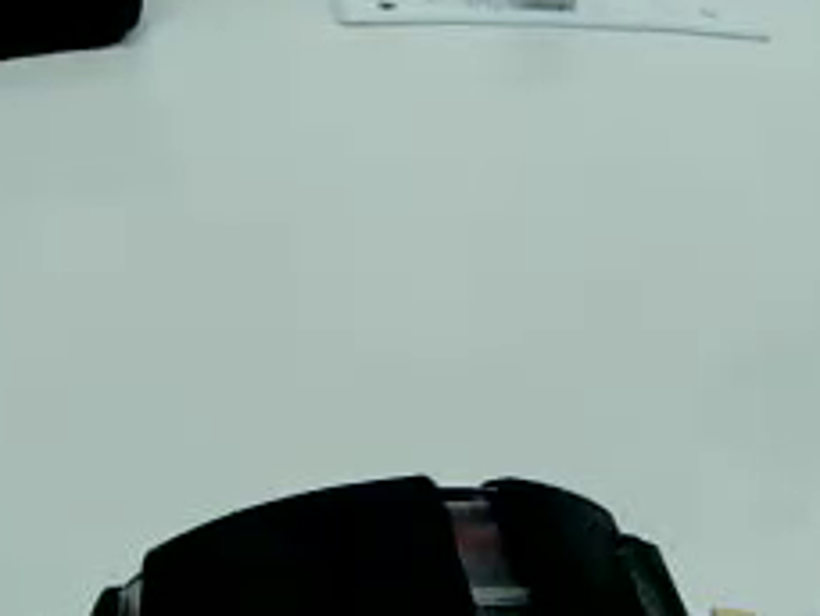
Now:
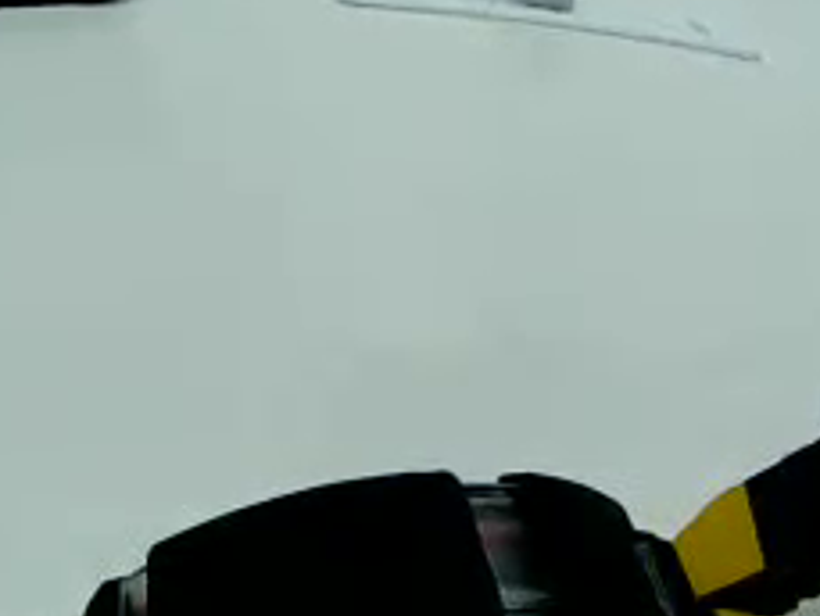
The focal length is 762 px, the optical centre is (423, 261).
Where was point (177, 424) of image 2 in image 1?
[192, 447]
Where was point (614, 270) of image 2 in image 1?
[628, 262]
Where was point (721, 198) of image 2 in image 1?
[737, 181]
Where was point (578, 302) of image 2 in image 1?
[592, 297]
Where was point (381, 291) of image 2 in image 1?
[391, 303]
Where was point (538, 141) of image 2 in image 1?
[547, 140]
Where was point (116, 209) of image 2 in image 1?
[128, 244]
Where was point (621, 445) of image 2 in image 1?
[640, 438]
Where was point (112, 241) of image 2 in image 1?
[125, 275]
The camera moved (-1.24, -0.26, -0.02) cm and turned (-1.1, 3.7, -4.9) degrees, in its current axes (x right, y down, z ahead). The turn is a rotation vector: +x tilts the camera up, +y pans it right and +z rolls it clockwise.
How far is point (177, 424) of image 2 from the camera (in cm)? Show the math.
In image 1: (192, 447)
Lens distortion: too large to triangulate
Estimated depth ≈ 17.9 cm
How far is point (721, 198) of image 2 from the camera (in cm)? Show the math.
In image 1: (737, 181)
Lens distortion: too large to triangulate
Estimated depth ≈ 31.7 cm
